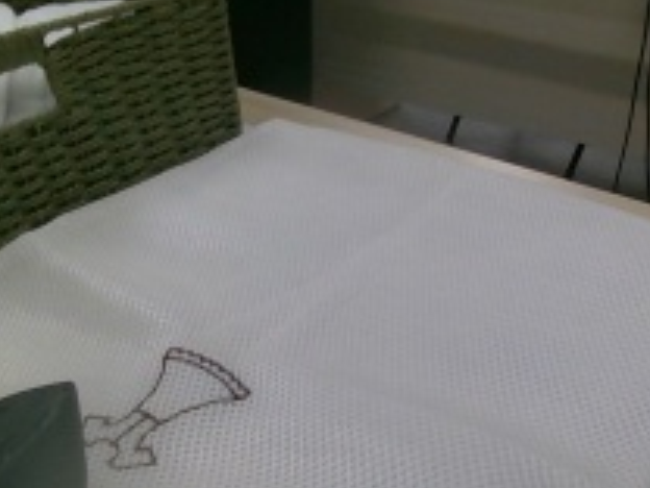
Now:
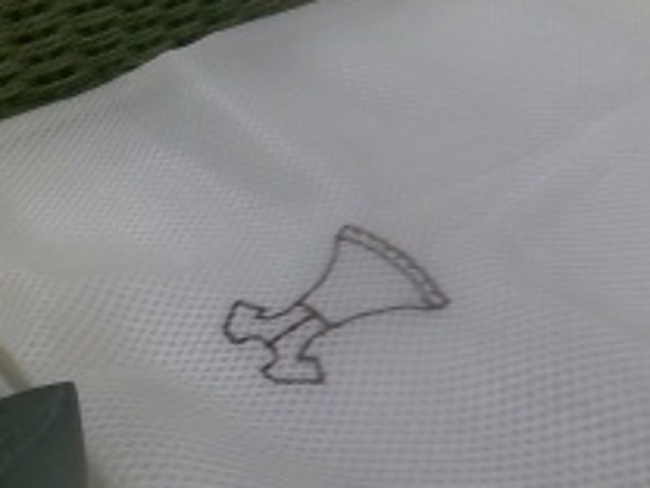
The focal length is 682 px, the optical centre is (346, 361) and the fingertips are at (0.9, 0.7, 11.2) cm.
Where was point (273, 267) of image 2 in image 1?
[116, 386]
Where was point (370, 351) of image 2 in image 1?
[190, 437]
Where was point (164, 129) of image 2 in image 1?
[24, 294]
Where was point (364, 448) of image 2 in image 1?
out of view
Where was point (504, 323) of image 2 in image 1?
[293, 402]
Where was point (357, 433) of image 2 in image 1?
out of view
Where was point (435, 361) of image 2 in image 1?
[241, 436]
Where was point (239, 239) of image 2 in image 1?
[87, 369]
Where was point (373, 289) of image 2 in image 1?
[192, 391]
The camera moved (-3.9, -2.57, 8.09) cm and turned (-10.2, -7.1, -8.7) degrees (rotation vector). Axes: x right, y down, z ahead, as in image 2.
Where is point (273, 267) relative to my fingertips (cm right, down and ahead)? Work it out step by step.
Match in image 1: (116, 386)
Lens distortion: small
With the camera's turn undone = (116, 386) rotated by (10.2, 7.1, 8.7) degrees = (212, 237)
Parallax in x = 212 - 273 = -61 px
Pixels from centre = 212 - 346 = -134 px
Depth = (focal length * move right - pixels from centre * move ahead) / parallax = (682 * (-3.9) - (-134) * 8.09) / (-61) = (-2659.8 - (-1084.06)) / (-61) = -1575.74 / (-61) = 25.8 cm
Right of the camera = (x - centre x) * depth / focal length = (273 - 346) * 25.8 / 682 = -2.8 cm
Down from the camera = (y - centre y) * depth / focal length = (267 - 361) * 25.8 / 682 = -3.6 cm
From the fingertips = (right, down, depth) - fingertips = (-2.8, -3.6, 25.8) - (0.9, 0.7, 11.2) = (-3.7, -4.3, 14.6) cm
Between the fingers? no
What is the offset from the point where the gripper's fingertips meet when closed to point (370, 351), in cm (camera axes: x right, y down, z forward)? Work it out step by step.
Match in image 1: (190, 437)
Lens distortion: small
With the camera's turn undone = (190, 437) rotated by (10.2, 7.1, 8.7) degrees = (277, 298)
Parallax in x = 277 - 370 = -93 px
Pixels from centre = 277 - 346 = -69 px
Depth = (focal length * move right - pixels from centre * move ahead) / parallax = (682 * (-3.9) - (-69) * 8.09) / (-93) = (-2659.8 - (-558.21)) / (-93) = -2101.59 / (-93) = 22.6 cm
Right of the camera = (x - centre x) * depth / focal length = (370 - 346) * 22.6 / 682 = 0.8 cm
Down from the camera = (y - centre y) * depth / focal length = (351 - 361) * 22.6 / 682 = -0.3 cm
From the fingertips = (right, down, depth) - fingertips = (0.8, -0.3, 22.6) - (0.9, 0.7, 11.2) = (-0.1, -1.0, 11.4) cm
Between the fingers? no
